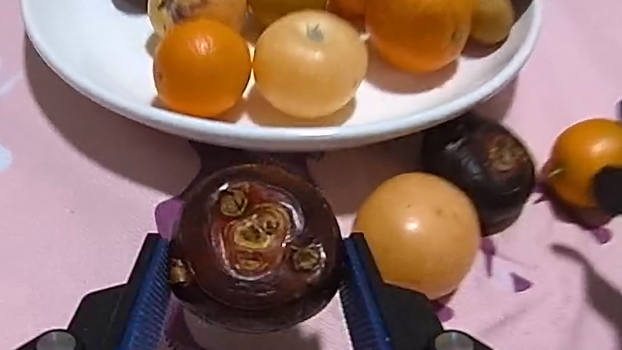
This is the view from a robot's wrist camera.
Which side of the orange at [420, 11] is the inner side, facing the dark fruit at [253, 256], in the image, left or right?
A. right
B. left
B.
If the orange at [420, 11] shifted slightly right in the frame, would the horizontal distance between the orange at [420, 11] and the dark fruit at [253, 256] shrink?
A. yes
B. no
B.
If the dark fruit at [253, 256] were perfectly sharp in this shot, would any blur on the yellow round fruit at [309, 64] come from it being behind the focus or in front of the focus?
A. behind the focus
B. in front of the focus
A.
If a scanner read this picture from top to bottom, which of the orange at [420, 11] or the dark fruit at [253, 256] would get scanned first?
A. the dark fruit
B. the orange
B.
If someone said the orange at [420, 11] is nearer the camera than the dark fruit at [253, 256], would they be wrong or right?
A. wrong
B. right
A.
